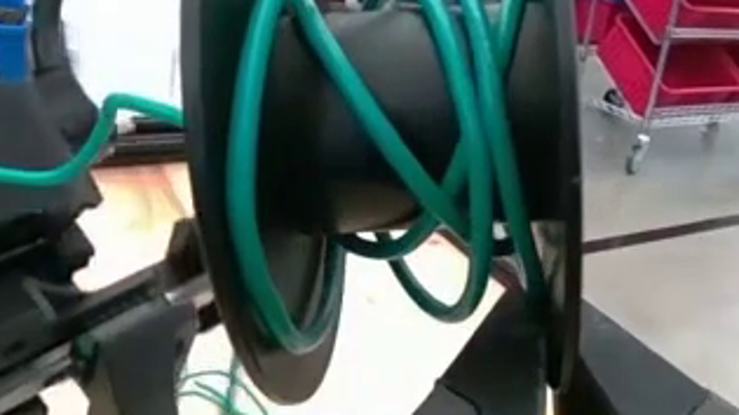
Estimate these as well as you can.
(1) Could you check which is nearer to the camera, the black reel at (339, 155) or the spot at (669, 216)? Use a full sentence.
Solution: Of the black reel at (339, 155) and the spot at (669, 216), the lower depth value goes to the black reel at (339, 155).
(2) Could you check which is nearer to the camera, the spot at (428, 111) or the spot at (648, 59)? Use a full sentence.
Solution: Of the spot at (428, 111) and the spot at (648, 59), the lower depth value goes to the spot at (428, 111).
(3) Could you check which is nearer to the camera, the spot at (252, 395) or the spot at (116, 252)? Use a full sentence.
Solution: Of the spot at (252, 395) and the spot at (116, 252), the lower depth value goes to the spot at (252, 395).
